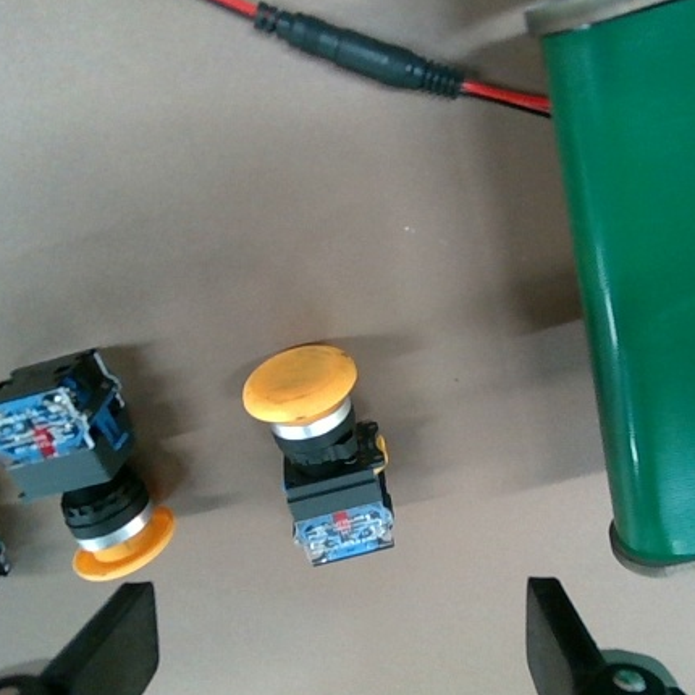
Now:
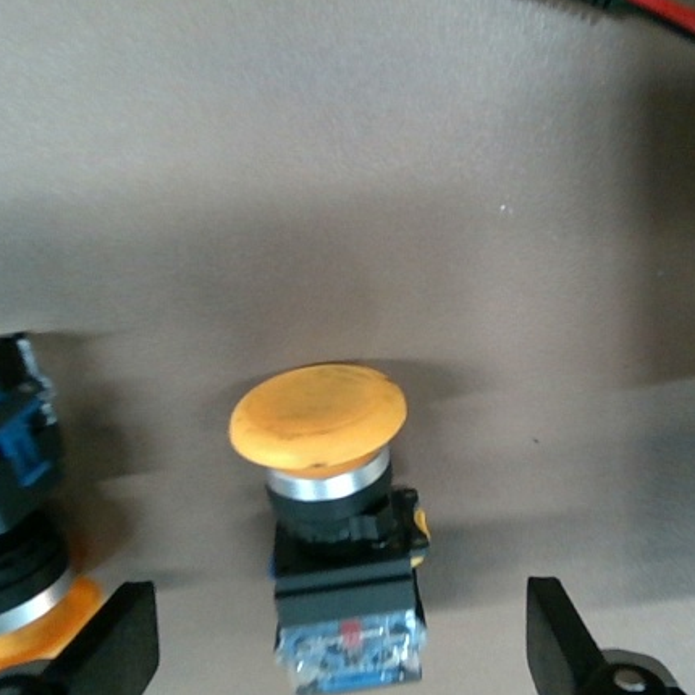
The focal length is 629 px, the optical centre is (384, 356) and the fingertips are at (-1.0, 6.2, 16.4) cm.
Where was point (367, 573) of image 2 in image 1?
[345, 481]
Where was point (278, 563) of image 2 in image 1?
[287, 480]
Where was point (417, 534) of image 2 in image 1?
[377, 452]
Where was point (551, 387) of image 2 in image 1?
[461, 342]
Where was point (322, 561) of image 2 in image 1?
[314, 477]
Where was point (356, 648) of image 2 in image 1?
[347, 530]
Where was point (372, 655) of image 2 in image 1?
[358, 533]
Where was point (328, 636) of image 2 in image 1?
[327, 524]
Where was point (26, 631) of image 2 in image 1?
[131, 541]
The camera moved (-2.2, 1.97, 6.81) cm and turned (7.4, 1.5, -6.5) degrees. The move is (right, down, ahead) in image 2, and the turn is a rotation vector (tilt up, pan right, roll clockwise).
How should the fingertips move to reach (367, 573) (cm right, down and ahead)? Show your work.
Same point in image 1: (345, 481)
Lens distortion: small
Without the rotation = (345, 481) rotated by (-7.4, -1.5, 6.5) degrees = (308, 562)
Shift in x = 308 - 367 = -59 px
Pixels from centre = 308 - 384 = -76 px
Depth = (focal length * move right - pixels from centre * move ahead) / shift = (629 * (-2.2) - (-76) * 6.81) / (-59) = (-1383.8 - (-517.56)) / (-59) = -866.24 / (-59) = 14.7 cm
Right of the camera = (x - centre x) * depth / focal length = (367 - 384) * 14.7 / 629 = -0.4 cm
Down from the camera = (y - centre y) * depth / focal length = (573 - 356) * 14.7 / 629 = 5.1 cm
Offset = (right, down, depth) - fingertips = (-0.4, 5.1, 14.7) - (-1.0, 6.2, 16.4) = (0.6, -1.1, -1.7) cm
Is that point where the fingertips would close? maybe
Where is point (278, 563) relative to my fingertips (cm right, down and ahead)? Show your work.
Same point in image 1: (287, 480)
Lens distortion: small
Without the rotation = (287, 480) rotated by (-7.4, -1.5, 6.5) degrees = (248, 554)
Shift in x = 248 - 278 = -30 px
Pixels from centre = 248 - 384 = -136 px
Depth = (focal length * move right - pixels from centre * move ahead) / shift = (629 * (-2.2) - (-136) * 6.81) / (-30) = (-1383.8 - (-926.16)) / (-30) = -457.64 / (-30) = 15.3 cm
Right of the camera = (x - centre x) * depth / focal length = (278 - 384) * 15.3 / 629 = -2.6 cm
Down from the camera = (y - centre y) * depth / focal length = (563 - 356) * 15.3 / 629 = 5.0 cm
Offset = (right, down, depth) - fingertips = (-2.6, 5.0, 15.3) - (-1.0, 6.2, 16.4) = (-1.6, -1.2, -1.1) cm
Is that point where the fingertips would close? maybe
